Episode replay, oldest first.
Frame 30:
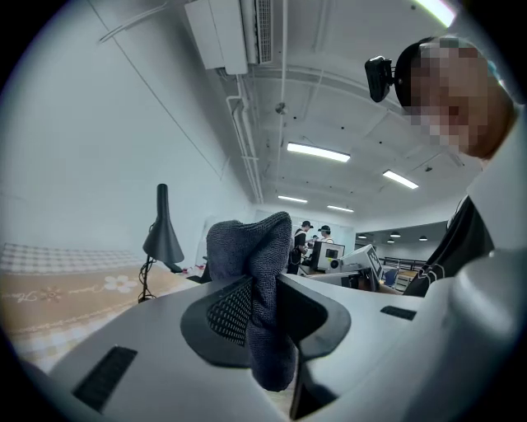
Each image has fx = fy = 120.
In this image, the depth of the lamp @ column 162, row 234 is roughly 0.34 metres.
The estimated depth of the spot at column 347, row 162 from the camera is 3.21 metres.
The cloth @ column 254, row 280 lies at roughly 0.10 metres from the camera.
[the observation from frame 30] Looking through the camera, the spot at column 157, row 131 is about 0.89 metres away.
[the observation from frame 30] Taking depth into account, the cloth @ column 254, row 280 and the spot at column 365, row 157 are 4.21 metres apart.
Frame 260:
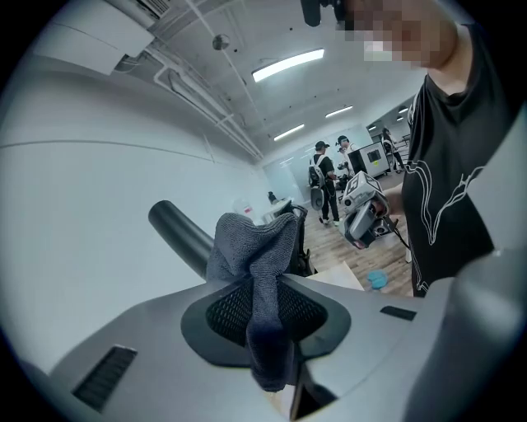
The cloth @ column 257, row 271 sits 0.10 metres from the camera.
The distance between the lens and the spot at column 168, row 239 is 0.13 metres.
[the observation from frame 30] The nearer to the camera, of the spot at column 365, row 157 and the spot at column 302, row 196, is the spot at column 365, row 157.
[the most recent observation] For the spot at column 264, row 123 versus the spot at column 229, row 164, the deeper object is the spot at column 264, row 123.
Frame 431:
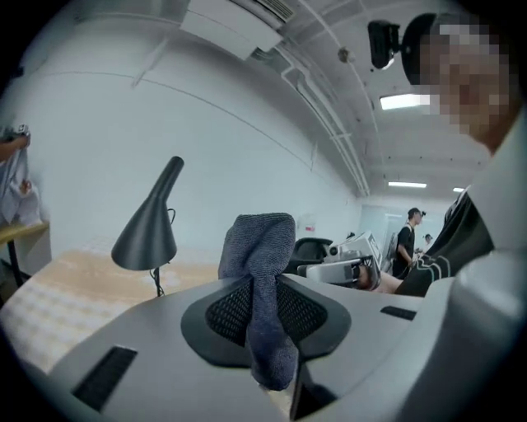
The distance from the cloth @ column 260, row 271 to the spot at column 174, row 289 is 0.61 metres.
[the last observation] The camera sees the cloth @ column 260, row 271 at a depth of 0.10 metres.
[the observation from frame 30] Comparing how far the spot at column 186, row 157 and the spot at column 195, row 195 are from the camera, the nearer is the spot at column 186, row 157.
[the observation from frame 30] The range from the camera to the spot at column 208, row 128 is 1.74 metres.
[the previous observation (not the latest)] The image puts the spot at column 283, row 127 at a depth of 4.39 metres.
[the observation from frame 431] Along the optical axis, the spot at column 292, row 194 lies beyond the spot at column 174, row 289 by 1.42 metres.
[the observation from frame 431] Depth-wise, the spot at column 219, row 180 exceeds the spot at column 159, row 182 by 0.90 metres.
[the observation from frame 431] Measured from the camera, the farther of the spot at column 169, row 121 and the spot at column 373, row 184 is the spot at column 373, row 184.
